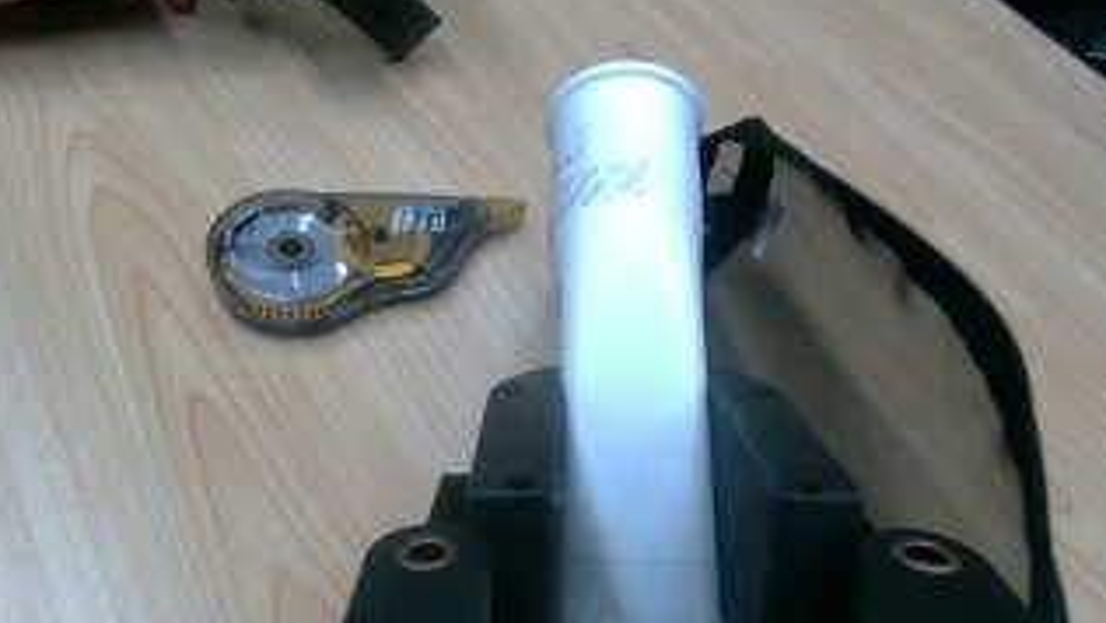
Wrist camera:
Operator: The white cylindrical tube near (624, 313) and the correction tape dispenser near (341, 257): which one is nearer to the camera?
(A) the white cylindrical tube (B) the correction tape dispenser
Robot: (A)
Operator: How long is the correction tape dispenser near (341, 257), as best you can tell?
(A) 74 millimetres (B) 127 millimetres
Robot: (A)
